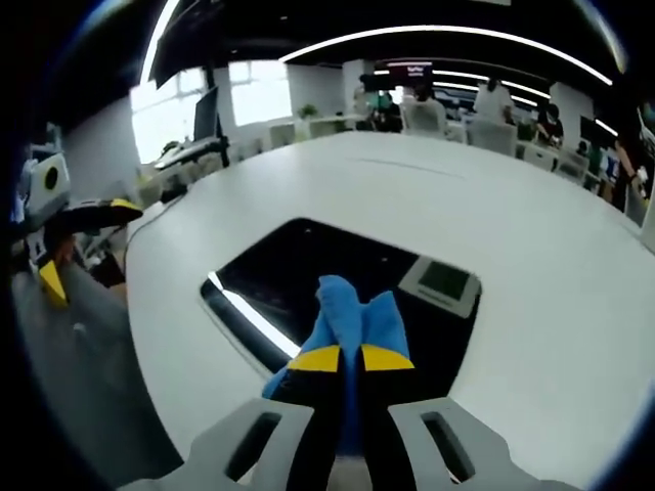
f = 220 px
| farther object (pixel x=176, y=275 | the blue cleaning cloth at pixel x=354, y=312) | pixel x=176, y=275 |
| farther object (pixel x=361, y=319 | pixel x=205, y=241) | pixel x=205, y=241 |
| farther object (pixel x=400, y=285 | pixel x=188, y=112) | pixel x=188, y=112 |
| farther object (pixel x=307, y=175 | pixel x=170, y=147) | pixel x=170, y=147 |
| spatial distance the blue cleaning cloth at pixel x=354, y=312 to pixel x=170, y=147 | 311 centimeters |
